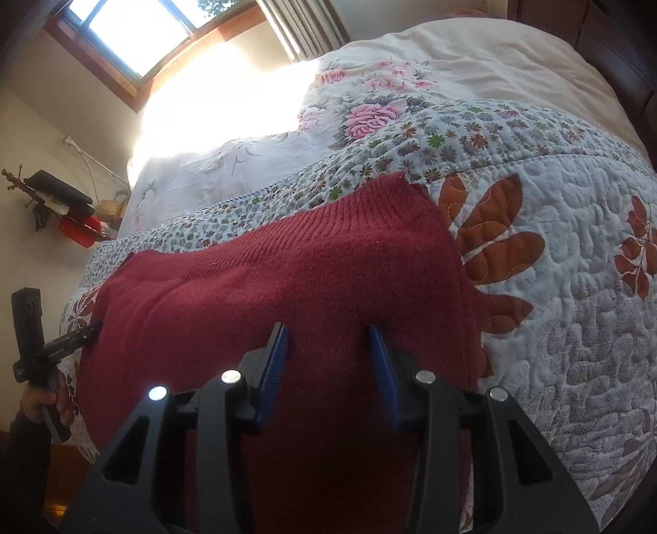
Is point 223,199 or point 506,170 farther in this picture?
point 223,199

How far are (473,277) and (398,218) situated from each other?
0.063 meters

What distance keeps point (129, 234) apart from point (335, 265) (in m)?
1.110

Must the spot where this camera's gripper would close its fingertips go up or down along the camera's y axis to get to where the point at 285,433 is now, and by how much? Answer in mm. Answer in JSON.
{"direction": "down", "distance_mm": 42}

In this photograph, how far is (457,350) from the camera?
0.352 feet

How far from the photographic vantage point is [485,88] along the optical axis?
0.350m

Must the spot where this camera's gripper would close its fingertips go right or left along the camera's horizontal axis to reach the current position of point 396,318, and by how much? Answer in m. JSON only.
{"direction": "right", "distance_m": 0.030}

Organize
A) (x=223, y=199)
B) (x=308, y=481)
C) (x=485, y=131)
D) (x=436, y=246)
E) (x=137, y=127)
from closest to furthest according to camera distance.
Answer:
(x=308, y=481) → (x=436, y=246) → (x=485, y=131) → (x=223, y=199) → (x=137, y=127)

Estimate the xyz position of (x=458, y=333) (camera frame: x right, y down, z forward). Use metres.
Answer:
(0.063, 0.032, 0.110)

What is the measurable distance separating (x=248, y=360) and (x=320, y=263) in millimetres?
72

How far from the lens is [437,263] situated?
123mm

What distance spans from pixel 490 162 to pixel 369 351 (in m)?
0.160

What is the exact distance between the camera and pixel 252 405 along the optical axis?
0.222 feet

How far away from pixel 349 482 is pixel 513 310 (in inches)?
5.50

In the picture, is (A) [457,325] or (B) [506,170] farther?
(B) [506,170]

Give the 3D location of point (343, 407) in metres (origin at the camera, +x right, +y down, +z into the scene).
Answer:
(0.006, 0.063, 0.103)

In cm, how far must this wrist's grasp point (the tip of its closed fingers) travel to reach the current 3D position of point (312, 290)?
2.8

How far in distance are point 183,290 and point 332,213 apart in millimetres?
139

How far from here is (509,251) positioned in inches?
5.36

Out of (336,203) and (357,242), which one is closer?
(357,242)

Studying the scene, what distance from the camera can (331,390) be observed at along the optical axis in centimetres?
10.6

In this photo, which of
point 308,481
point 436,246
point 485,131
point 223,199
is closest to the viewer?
point 308,481

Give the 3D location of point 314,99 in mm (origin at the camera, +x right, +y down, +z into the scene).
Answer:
(-46, -485, 601)

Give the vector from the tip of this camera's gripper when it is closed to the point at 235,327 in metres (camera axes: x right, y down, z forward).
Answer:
(-0.056, -0.003, 0.007)

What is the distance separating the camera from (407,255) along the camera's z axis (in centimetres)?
12.7

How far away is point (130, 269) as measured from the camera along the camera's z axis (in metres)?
0.290

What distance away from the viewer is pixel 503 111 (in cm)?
15.2
